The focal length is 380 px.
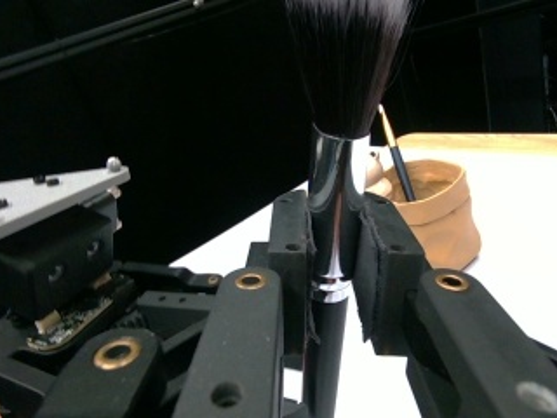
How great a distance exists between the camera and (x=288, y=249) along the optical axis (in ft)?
0.240

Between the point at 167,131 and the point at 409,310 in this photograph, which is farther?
the point at 167,131

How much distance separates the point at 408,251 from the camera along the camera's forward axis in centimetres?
6.9

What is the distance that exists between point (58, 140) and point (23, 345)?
2.925 ft

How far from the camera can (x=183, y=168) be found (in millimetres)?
1040

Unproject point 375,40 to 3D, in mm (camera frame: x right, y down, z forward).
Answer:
(16, -28, 62)

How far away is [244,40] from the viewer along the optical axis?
1047mm

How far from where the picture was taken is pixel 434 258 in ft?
0.886

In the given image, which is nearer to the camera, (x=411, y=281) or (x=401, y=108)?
(x=411, y=281)

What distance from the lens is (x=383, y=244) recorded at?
71mm

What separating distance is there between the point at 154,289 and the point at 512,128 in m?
1.536

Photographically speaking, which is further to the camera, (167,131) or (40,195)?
(167,131)

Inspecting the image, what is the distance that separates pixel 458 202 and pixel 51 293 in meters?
0.244

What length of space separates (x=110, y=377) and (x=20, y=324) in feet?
0.445

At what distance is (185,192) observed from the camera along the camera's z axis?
1.055 metres

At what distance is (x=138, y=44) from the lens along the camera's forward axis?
94.2cm

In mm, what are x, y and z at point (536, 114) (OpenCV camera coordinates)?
(971, -357, 1364)

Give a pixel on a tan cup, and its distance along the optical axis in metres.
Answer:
(441, 216), 0.259 metres
